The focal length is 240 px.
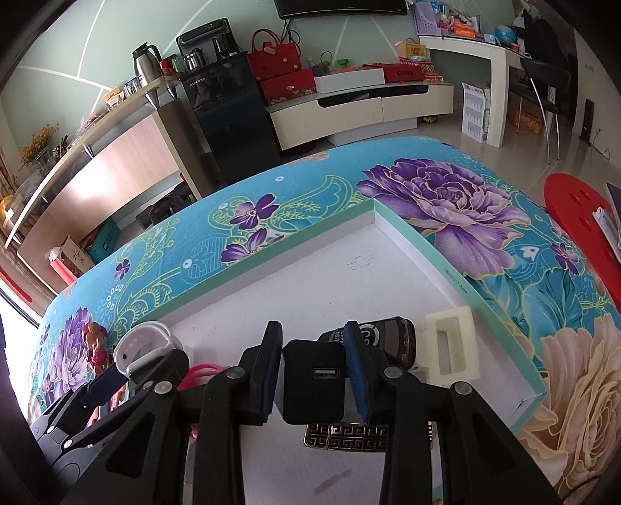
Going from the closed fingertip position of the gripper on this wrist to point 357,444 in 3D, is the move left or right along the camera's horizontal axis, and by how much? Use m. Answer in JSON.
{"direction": "right", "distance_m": 0.027}

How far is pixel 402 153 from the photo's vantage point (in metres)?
0.317

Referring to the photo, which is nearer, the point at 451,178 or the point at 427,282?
the point at 427,282

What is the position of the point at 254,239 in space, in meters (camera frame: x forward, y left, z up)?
(0.270, 0.063, 0.033)

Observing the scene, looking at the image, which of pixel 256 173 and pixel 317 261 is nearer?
pixel 317 261

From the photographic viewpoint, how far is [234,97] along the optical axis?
33.81 inches

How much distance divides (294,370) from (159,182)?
168.8 cm

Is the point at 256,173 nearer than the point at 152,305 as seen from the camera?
No

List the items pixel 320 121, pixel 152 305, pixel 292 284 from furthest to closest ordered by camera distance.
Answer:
1. pixel 320 121
2. pixel 152 305
3. pixel 292 284

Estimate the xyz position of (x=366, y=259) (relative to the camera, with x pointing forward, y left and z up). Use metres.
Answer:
(0.215, -0.053, 0.007)

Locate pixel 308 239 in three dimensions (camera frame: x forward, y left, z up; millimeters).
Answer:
(225, 1, 26)

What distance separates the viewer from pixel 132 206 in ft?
4.340

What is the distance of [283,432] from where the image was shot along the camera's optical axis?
0.137 metres

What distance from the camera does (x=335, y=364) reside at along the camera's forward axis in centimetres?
10.0

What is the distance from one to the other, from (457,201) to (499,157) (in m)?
1.406

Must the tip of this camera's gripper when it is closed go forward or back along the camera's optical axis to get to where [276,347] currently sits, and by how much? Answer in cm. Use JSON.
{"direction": "back", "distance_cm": 3.2}

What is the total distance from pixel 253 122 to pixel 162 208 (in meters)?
0.598

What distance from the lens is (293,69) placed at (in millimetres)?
991

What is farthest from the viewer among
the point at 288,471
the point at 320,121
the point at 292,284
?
the point at 320,121

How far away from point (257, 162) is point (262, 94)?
41.1 cm

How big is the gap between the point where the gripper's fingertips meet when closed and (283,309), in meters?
0.077

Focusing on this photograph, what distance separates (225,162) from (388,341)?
1.225m

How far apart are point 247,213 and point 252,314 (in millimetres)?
151

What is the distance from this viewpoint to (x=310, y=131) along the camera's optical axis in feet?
3.700

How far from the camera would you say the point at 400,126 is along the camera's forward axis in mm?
1283

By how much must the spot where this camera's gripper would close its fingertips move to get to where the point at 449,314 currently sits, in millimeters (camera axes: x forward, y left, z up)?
(6, -91, 5)

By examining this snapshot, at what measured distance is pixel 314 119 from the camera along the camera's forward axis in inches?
42.50
